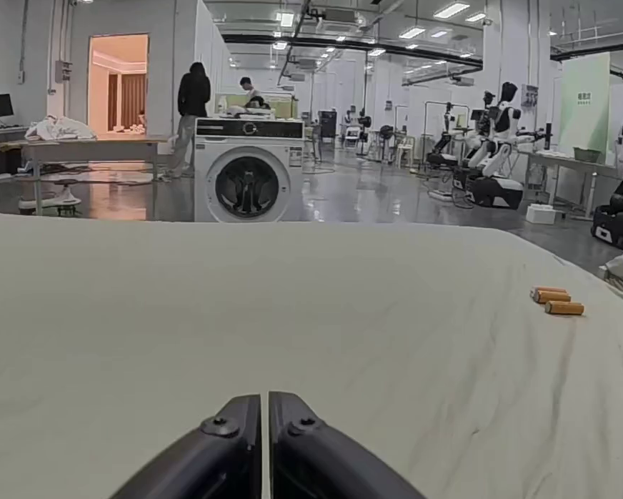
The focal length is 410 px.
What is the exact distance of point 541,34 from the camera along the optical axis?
5.951m

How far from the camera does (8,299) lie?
1.672 ft

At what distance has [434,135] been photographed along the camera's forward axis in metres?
8.073

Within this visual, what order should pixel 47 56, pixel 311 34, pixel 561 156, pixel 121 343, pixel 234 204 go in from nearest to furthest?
1. pixel 121 343
2. pixel 234 204
3. pixel 561 156
4. pixel 47 56
5. pixel 311 34

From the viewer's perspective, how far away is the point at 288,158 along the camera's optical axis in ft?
7.067

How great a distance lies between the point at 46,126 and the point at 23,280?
1.845 metres

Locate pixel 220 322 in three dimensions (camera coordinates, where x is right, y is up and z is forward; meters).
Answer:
(-0.123, -0.100, 0.540)

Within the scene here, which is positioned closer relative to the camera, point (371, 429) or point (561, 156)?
point (371, 429)

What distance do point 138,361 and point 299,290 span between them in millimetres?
300

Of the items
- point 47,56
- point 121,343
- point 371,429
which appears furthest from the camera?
point 47,56

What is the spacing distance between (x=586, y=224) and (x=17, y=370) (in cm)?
538.7

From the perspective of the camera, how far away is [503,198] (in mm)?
4649

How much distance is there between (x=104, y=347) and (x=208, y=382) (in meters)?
0.147

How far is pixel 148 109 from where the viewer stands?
647.9 cm

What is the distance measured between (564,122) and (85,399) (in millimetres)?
6223

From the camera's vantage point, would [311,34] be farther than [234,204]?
Yes

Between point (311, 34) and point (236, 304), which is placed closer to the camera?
point (236, 304)

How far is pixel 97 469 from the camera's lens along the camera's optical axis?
27.2 cm

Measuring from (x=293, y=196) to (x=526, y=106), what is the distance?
6.126 meters

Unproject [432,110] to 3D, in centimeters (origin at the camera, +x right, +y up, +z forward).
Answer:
(257.5, 285.5, 795.0)

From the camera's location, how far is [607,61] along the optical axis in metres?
3.829

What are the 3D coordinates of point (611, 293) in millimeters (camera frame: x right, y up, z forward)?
(636, -102, 714)

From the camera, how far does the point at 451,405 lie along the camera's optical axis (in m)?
0.397
